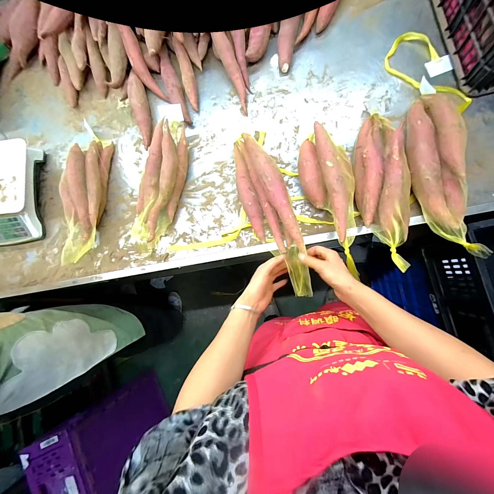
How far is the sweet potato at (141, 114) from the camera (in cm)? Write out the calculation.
Endpoints: (130, 70), (149, 145)
Actual size ≈ 22.3 cm
Size in pixels = √((149 - 130)² + (145 - 70)²) = 77 px
Focal length ≈ 230 px
Distance from the camera = focal length × actual size / size in pixels = 230 × 22.3 / 77 = 66.6 cm
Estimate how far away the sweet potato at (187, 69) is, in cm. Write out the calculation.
Endpoints: (179, 40), (197, 112)
Actual size ≈ 20.7 cm
Size in pixels = √((197 - 179)² + (112 - 40)²) = 74 px
Distance from the camera = focal length × actual size / size in pixels = 230 × 20.7 / 74 = 64.3 cm
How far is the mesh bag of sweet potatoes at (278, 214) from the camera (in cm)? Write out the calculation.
Endpoints: (243, 133), (297, 296)
Actual size ≈ 41.3 cm
Size in pixels = √((297 - 243)² + (296 - 133)²) = 172 px
Distance from the camera = focal length × actual size / size in pixels = 230 × 41.3 / 172 = 55.2 cm
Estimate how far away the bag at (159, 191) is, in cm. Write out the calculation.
Endpoints: (177, 122), (146, 248)
Actual size ≈ 34.6 cm
Size in pixels = √((177 - 146)² + (248 - 122)²) = 130 px
Distance from the camera = focal length × actual size / size in pixels = 230 × 34.6 / 130 = 61.2 cm
